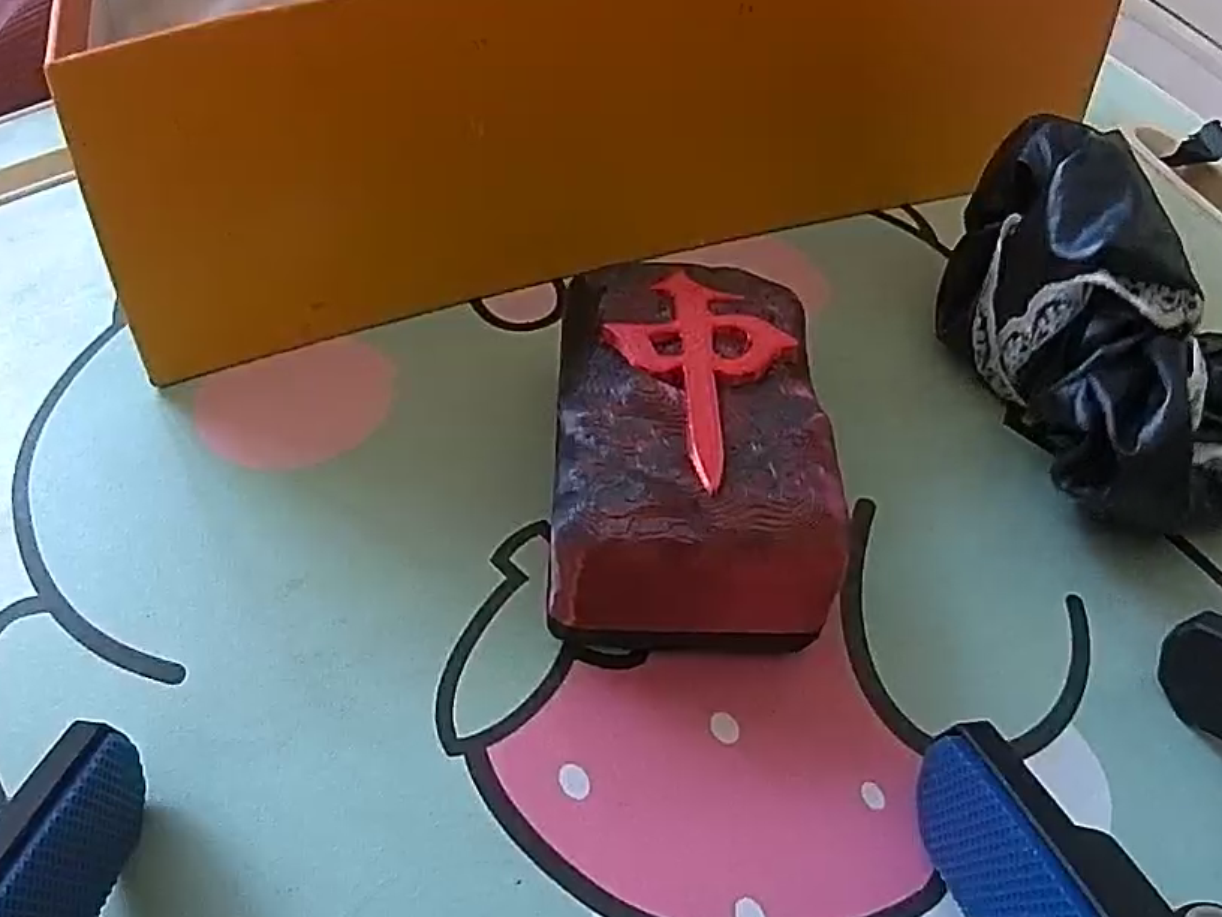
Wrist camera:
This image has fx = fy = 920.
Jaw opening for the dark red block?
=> 3.8 cm
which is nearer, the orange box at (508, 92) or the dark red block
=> the dark red block
